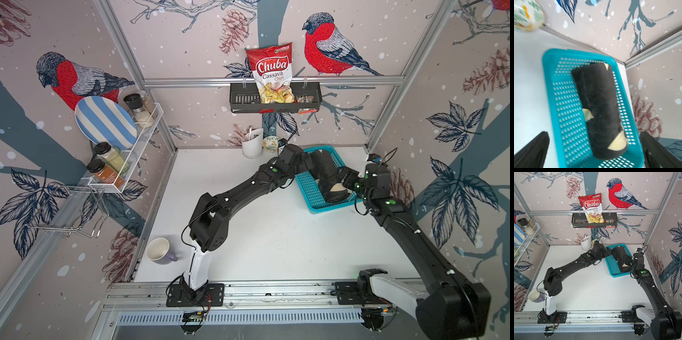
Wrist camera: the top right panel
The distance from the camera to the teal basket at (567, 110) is 12 inches.
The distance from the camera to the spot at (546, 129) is 10 inches.
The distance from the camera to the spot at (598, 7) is 13 inches.
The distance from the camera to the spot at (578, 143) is 11 inches.
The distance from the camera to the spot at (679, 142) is 17 inches.
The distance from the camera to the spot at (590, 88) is 11 inches.
